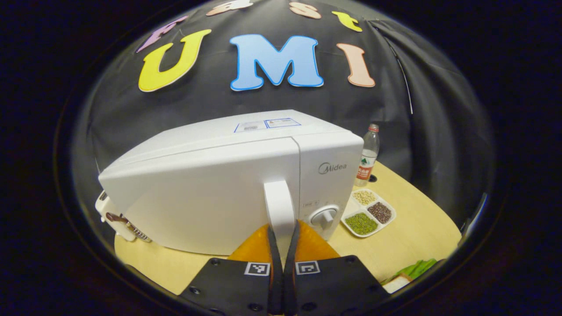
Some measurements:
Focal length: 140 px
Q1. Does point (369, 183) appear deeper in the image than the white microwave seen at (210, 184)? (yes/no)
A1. Yes

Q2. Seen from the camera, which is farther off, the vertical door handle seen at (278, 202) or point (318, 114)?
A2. Point (318, 114)

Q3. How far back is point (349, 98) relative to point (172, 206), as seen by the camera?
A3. 37.7 cm

